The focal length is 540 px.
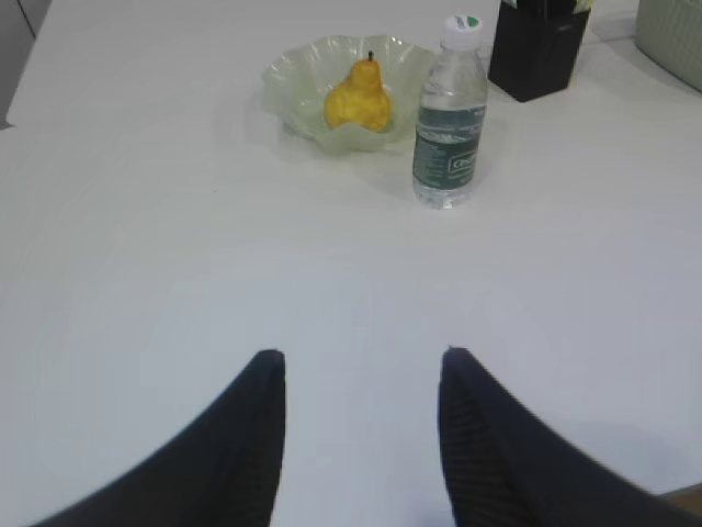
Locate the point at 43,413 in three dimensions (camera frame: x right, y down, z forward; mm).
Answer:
(-230, 125, 407)

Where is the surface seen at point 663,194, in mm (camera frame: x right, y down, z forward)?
(312, -51, 545)

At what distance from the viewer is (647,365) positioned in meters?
0.41

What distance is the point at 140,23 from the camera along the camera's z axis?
34.42 inches

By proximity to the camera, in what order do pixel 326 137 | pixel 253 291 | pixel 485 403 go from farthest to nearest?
1. pixel 326 137
2. pixel 253 291
3. pixel 485 403

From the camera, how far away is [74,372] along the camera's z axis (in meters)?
0.43

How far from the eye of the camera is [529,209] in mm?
539

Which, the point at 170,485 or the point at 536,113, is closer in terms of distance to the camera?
the point at 170,485

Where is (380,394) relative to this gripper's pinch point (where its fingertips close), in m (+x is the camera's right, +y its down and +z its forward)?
(0.019, 0.079, 0.284)

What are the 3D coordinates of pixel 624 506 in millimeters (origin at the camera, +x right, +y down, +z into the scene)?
(32, 31, 64)

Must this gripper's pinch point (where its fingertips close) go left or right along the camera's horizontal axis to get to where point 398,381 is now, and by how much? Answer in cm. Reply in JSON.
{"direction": "right", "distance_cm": 3.4}

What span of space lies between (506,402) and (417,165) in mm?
443

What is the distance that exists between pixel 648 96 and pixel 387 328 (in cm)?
48.0

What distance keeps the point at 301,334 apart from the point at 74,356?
0.18 meters

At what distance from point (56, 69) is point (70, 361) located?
0.52m

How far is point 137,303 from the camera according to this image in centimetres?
47.5

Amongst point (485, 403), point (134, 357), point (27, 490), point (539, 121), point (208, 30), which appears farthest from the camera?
point (208, 30)

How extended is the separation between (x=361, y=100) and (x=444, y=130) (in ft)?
0.47

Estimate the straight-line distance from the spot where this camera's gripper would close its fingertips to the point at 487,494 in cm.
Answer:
4.1

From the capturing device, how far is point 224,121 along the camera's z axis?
0.67 metres

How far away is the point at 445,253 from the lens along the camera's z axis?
0.50 m

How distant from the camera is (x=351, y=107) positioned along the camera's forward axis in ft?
1.93

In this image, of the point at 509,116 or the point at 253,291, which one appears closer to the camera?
the point at 253,291

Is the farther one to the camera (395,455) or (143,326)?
(143,326)

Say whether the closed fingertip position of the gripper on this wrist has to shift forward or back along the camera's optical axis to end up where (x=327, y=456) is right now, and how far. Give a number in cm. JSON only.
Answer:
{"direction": "forward", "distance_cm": 25.4}

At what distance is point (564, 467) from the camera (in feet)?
0.24
